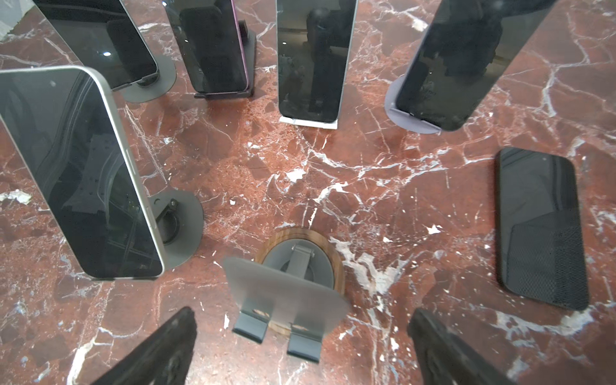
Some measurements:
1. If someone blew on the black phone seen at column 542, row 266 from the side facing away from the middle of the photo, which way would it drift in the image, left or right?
Left.
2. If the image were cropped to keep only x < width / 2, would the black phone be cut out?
Yes.
